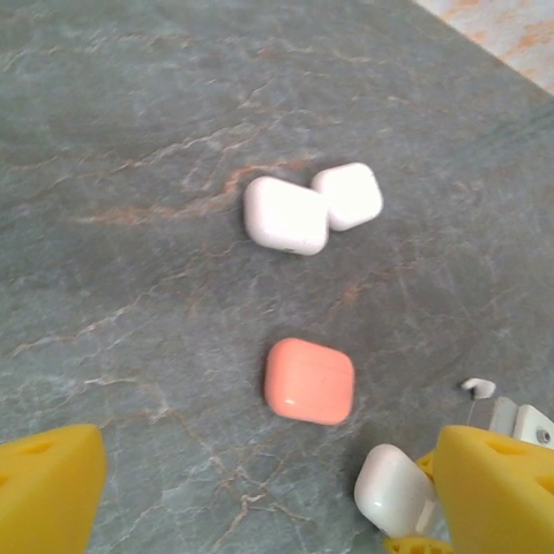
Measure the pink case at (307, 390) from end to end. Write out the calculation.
Physical span: about 4.4 cm
Edge pixels: (302, 421), (316, 344)
Span in the image = sqrt((316 - 302)^2 + (421 - 344)^2) = 78 px
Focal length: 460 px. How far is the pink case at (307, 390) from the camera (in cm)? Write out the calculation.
Distance from the camera = focal length * physical span / span in the image = 460 * 4.4 / 78 = 25.9 cm
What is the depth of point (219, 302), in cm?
25.8
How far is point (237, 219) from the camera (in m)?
0.279
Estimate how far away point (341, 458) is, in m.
0.280
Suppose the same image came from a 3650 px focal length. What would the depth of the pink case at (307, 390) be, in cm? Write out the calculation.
Distance from the camera = focal length * physical span / span in the image = 3650 * 4.4 / 78 = 205.9 cm
